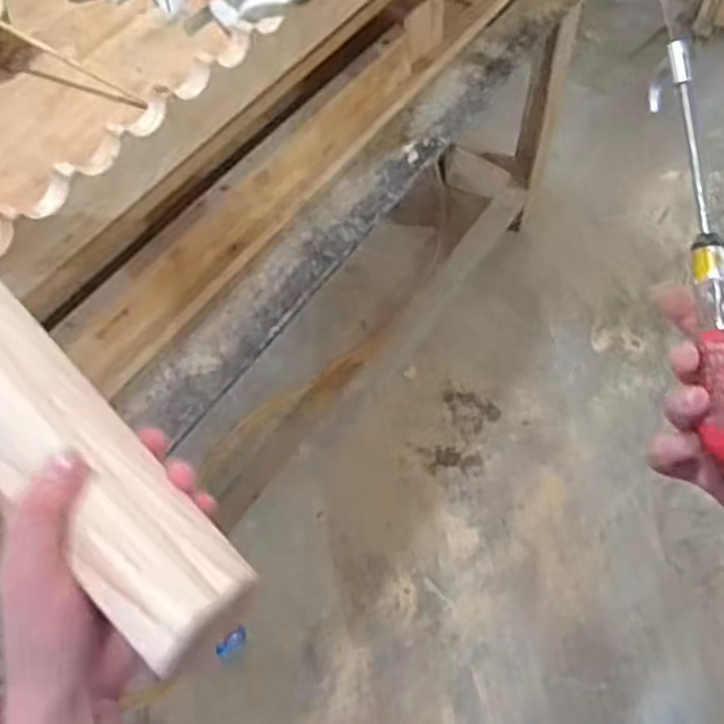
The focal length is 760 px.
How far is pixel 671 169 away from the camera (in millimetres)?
1746

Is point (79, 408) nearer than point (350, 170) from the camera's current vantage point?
Yes

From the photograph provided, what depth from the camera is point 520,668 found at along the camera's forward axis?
132.8 cm

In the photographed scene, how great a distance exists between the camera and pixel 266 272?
32.15 inches

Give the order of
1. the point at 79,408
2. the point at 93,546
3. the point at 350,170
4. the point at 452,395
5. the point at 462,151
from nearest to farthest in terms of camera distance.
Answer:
the point at 93,546, the point at 79,408, the point at 350,170, the point at 452,395, the point at 462,151

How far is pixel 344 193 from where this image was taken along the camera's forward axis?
86.3cm

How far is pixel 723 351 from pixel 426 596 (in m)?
1.08

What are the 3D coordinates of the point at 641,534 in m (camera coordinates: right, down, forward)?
(0.509, 0.298, 1.395)

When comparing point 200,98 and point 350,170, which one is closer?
point 200,98

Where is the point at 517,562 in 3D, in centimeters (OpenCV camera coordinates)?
(28.1, 33.8, 139.2)

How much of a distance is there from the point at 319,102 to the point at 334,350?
850mm

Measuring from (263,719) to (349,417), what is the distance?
484 millimetres

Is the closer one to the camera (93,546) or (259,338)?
(93,546)

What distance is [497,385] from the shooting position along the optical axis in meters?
1.55

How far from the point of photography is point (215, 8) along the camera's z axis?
69.9 cm

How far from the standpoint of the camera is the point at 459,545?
1.41 m

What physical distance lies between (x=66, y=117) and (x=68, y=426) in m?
0.37

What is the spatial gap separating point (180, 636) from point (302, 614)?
106.8 cm

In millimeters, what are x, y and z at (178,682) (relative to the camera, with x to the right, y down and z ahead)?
(-280, 491, 1349)

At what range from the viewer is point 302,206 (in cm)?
84.9

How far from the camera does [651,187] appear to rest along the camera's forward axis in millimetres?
1754

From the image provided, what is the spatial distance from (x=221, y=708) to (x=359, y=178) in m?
0.90

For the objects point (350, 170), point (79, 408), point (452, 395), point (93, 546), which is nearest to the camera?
point (93, 546)
